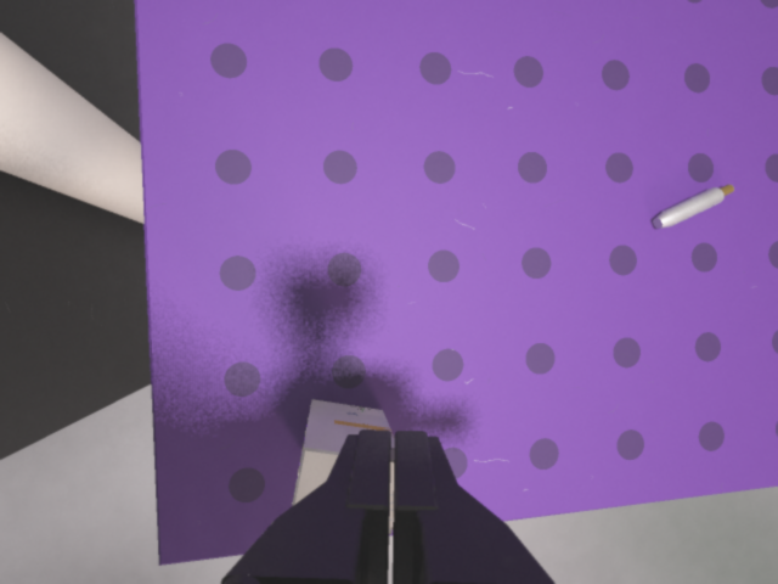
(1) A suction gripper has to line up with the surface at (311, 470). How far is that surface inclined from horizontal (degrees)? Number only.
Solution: 0
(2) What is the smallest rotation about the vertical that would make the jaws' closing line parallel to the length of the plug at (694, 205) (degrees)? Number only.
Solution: 26
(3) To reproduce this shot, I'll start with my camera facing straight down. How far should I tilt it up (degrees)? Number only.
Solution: 8
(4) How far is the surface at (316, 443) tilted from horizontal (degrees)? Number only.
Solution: 89
